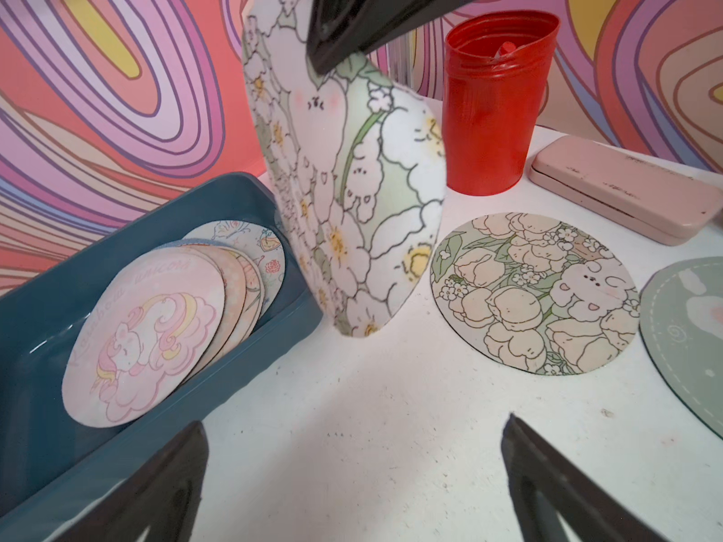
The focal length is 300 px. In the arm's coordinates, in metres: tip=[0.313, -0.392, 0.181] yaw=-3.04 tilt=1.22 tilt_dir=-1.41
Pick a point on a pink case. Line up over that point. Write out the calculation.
Pink case: at (655, 200)
Where the gripper would land: (387, 509)
Gap right in the picture ≈ 0.279 m
Gap up in the picture ≈ 0.215 m
Picture right, in the arm's axes = (cos(yaw), sin(yaw)) = (cos(-3.04), sin(-3.04)) = (-0.995, -0.101)
Picture up, in the arm's axes = (-sin(yaw), cos(yaw)) = (0.101, -0.995)
Move = gap right × picture right + gap up × picture up = 0.279 × (-0.995, -0.101) + 0.215 × (0.101, -0.995) = (-0.256, -0.242) m
New position = tip + move = (0.313, -0.392) + (-0.256, -0.242) = (0.057, -0.634) m
Length of the move = √((-0.256)² + (-0.242)²) = 0.352 m
Lined up to begin with (within 0.02 m)? 0.352 ≥ 0.02, so no
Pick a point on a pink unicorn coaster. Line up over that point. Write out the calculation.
Pink unicorn coaster: at (146, 334)
Where the gripper would land: (387, 509)
Gap right in the picture ≈ -0.229 m
Gap up in the picture ≈ 0.132 m
Picture right, in the arm's axes = (cos(yaw), sin(yaw)) = (cos(-3.04), sin(-3.04)) = (-0.995, -0.101)
Picture up, in the arm's axes = (-sin(yaw), cos(yaw)) = (0.101, -0.995)
Move = gap right × picture right + gap up × picture up = -0.229 × (-0.995, -0.101) + 0.132 × (0.101, -0.995) = (0.241, -0.108) m
New position = tip + move = (0.313, -0.392) + (0.241, -0.108) = (0.554, -0.500) m
Length of the move = √(0.241² + (-0.108)²) = 0.264 m
Lined up to begin with (within 0.02 m)? 0.264 ≥ 0.02, so no
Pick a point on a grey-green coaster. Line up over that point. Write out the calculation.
Grey-green coaster: at (688, 296)
Where the gripper would land: (387, 509)
Gap right in the picture ≈ 0.272 m
Gap up in the picture ≈ 0.131 m
Picture right, in the arm's axes = (cos(yaw), sin(yaw)) = (cos(-3.04), sin(-3.04)) = (-0.995, -0.101)
Picture up, in the arm's axes = (-sin(yaw), cos(yaw)) = (0.101, -0.995)
Move = gap right × picture right + gap up × picture up = 0.272 × (-0.995, -0.101) + 0.131 × (0.101, -0.995) = (-0.257, -0.158) m
New position = tip + move = (0.313, -0.392) + (-0.257, -0.158) = (0.056, -0.550) m
Length of the move = √((-0.257)² + (-0.158)²) = 0.302 m
Lined up to begin with (within 0.02 m)? 0.302 ≥ 0.02, so no
